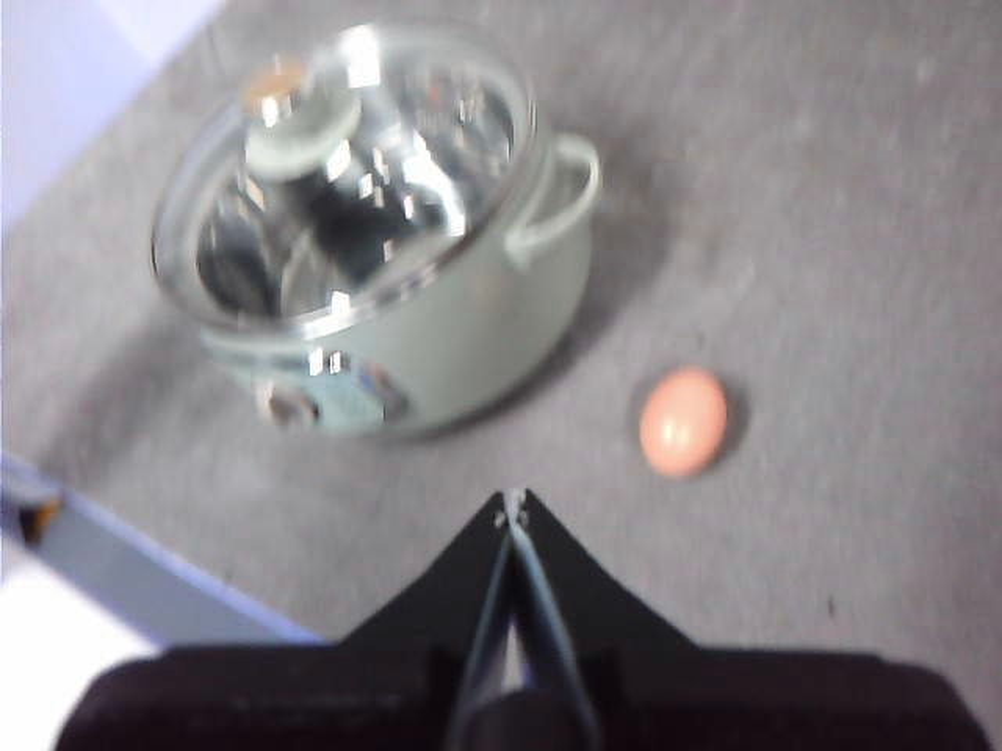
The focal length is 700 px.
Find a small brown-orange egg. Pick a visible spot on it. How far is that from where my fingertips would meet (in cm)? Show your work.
Where the fingertips would meet: at (512, 509), depth ≈ 13.4 cm
Small brown-orange egg: at (683, 421), depth ≈ 36.7 cm
Ahead = object depth - fingertip depth = 36.7 - 13.4 = 23.3 cm
Right of the fingertips ≈ 8.9 cm
Down from the fingertips ≈ -0.1 cm
Distance = √(ahead² + right² + down²) = √(23.3² + 8.9² + (-0.1)²) = 24.9 cm
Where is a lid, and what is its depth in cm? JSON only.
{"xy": [318, 215], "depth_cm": 51.6}
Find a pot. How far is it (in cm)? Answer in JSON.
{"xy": [373, 227], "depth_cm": 52.9}
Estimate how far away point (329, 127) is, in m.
0.372
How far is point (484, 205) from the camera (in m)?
0.348
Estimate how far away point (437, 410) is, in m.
0.411
